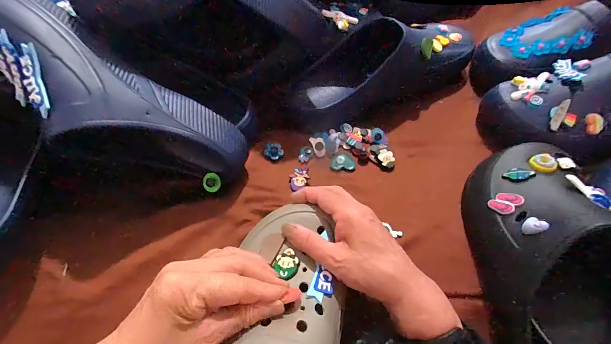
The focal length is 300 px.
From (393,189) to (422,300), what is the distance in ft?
0.529

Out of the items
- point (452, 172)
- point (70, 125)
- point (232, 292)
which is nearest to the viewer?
point (232, 292)

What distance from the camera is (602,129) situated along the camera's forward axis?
350 millimetres

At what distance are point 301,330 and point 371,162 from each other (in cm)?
23.8

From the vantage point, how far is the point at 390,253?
246mm

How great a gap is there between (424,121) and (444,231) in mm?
171

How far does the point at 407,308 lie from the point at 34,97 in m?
0.361

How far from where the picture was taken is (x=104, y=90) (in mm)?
284

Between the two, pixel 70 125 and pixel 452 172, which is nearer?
pixel 70 125

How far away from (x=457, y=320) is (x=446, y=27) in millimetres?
414

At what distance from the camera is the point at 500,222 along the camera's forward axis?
11.85 inches

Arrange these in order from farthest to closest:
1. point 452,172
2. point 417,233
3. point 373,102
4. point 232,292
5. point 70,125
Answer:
point 373,102, point 452,172, point 417,233, point 70,125, point 232,292

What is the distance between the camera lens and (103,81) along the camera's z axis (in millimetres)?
287

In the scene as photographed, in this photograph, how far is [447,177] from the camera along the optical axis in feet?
1.252

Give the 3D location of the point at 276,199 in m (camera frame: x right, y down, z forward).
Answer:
(-0.036, 0.034, 0.367)

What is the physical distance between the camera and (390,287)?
0.236 metres

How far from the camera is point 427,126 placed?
1.417 feet

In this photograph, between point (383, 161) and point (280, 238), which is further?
point (383, 161)

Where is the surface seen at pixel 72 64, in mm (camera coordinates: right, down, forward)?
(-215, -99, 278)

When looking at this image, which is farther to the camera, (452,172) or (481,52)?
(481,52)

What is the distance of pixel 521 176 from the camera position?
316 mm

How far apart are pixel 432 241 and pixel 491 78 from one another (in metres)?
0.273

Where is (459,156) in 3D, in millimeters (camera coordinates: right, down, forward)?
(206, -21, 399)
